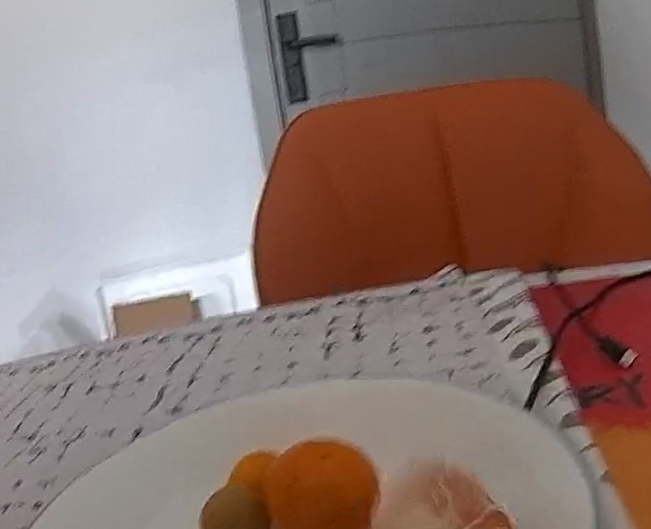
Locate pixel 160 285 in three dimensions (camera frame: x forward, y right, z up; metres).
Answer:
(1.803, -0.450, -0.045)

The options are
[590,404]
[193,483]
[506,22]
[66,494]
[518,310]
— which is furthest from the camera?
[506,22]

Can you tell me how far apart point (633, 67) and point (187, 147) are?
110.7cm

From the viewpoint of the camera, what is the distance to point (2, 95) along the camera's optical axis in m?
1.731

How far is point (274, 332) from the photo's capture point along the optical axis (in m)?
0.493

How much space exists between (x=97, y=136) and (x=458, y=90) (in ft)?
3.974

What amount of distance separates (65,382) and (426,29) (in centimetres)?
138.7

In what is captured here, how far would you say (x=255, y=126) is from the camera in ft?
5.625

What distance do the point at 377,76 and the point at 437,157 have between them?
919 millimetres

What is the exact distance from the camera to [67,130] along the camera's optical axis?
174.6 cm

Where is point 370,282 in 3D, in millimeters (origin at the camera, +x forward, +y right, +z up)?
(753, 50, -20)

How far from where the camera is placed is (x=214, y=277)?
178.6 centimetres

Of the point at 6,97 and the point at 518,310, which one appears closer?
the point at 518,310

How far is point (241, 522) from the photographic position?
23.6 cm

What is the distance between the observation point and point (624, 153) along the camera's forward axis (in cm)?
72.8

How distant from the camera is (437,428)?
0.255m

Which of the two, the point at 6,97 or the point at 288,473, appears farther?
the point at 6,97

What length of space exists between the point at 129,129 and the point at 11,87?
40.3 cm

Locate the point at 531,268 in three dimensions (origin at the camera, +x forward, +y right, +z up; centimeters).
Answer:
(77.1, 24.1, -0.2)

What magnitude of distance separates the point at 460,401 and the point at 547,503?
69 mm

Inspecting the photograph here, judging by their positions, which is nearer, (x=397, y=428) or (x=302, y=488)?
(x=302, y=488)

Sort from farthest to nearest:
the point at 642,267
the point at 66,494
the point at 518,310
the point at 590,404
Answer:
the point at 642,267
the point at 518,310
the point at 590,404
the point at 66,494

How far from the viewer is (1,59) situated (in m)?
1.706
